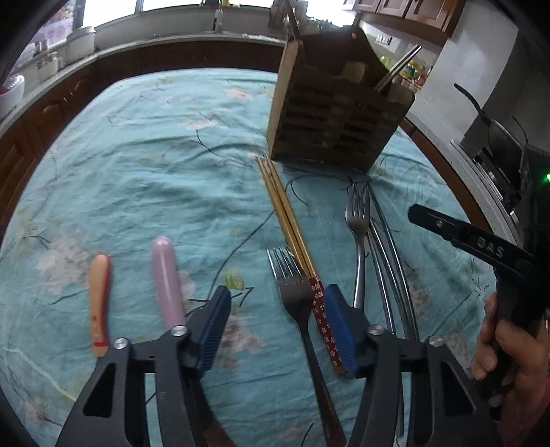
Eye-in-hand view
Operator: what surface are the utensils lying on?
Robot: They're on a table with a light blue, floral-patterned covering.
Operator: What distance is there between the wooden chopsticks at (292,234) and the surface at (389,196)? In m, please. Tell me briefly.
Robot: Somewhere around 0.168 m.
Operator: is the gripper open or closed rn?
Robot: It's open, with a gap between the two black fingers.
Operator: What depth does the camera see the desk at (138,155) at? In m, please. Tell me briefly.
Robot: 0.200 m from the camera.
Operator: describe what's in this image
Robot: A black gripper is over a table with forks, chopsticks and other utensils laid out near a dark brown holder, and a hand grips a black handle on the right.
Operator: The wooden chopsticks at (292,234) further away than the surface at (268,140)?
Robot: No
